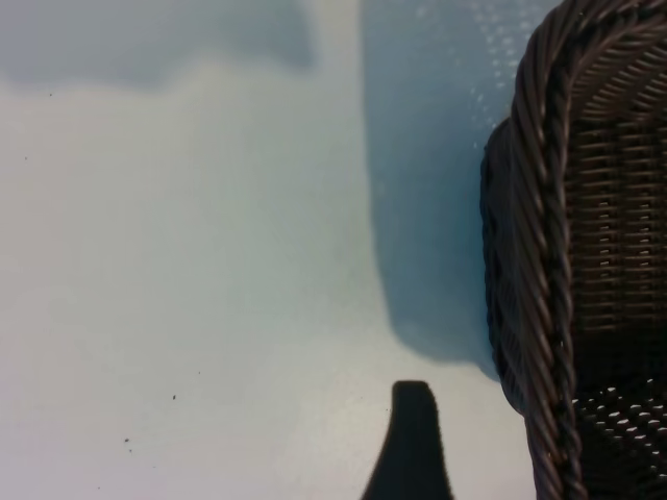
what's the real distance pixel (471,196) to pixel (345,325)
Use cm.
Estimated: 10.3 cm.
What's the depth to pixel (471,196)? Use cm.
I'd estimate 30.8 cm.
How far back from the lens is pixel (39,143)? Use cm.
Its depth is about 25.1 cm.
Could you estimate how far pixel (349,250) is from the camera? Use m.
The depth is 0.293 m.
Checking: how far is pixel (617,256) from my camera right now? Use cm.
32.7 cm.
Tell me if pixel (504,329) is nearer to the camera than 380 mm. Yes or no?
Yes
